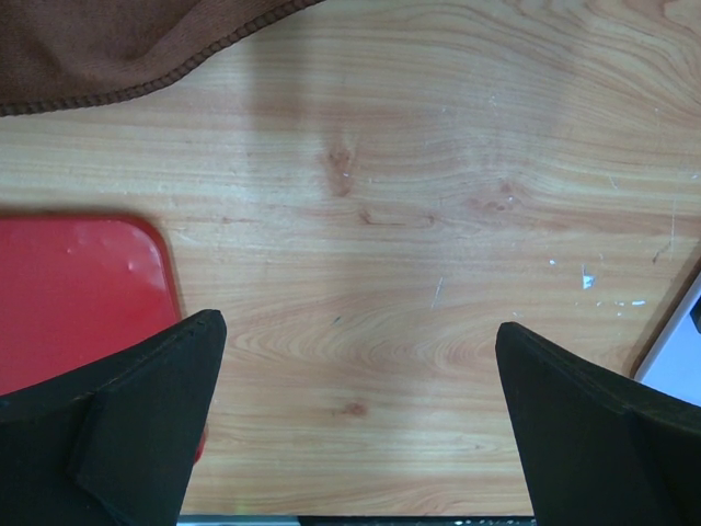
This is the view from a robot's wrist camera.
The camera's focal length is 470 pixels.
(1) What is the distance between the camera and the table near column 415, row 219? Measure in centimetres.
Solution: The table near column 415, row 219 sits about 26.5cm away.
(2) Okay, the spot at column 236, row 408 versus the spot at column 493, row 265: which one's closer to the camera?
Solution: The spot at column 493, row 265, by the look of it.
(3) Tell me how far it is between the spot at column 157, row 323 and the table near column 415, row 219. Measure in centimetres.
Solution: About 16.5cm apart.
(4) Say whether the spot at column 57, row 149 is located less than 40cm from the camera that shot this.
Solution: yes
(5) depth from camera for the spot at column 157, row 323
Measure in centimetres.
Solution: Somewhere near 28.4cm.
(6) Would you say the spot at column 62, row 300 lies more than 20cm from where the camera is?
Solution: yes
